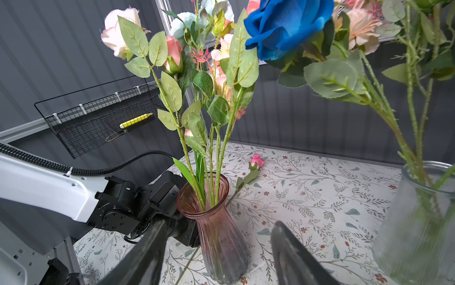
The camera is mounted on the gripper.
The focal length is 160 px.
which closer to fingertip, the deep blue rose located at column 282, row 24 or the pink vase located at column 225, row 249
Tell me briefly.
Should be the deep blue rose.
The pink rose located at column 173, row 66, left or right of the fingertips, and how much, in centimetres? Tell me briefly.
7.8 centimeters to the left, approximately.
How far forward, along the gripper's axis, is the pink rose located at column 173, row 66 from the tips of the jaws, in centimetres? Tell me briefly.
Close to 24.6 centimeters.
In the wrist camera's image, what's the vertical gap between the pink rose located at column 173, row 66 and the gripper's pointing direction, in centimetres? Answer in a sentence.
You need 6.7 centimeters up.
